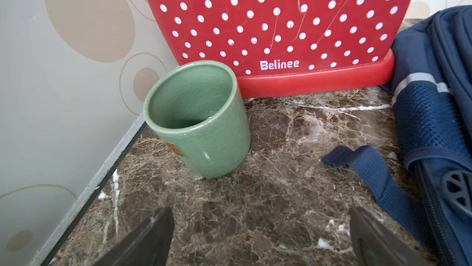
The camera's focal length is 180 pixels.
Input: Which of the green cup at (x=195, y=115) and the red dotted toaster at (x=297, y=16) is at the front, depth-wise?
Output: Closer: the red dotted toaster
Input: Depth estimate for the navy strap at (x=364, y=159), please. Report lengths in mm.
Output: It's about 161 mm away.
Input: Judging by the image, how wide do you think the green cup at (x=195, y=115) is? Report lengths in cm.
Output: I'd put it at 7 cm.
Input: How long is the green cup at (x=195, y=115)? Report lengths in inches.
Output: It's about 4 in long.
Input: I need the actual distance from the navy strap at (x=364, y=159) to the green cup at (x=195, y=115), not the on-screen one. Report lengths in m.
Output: It's about 0.18 m.
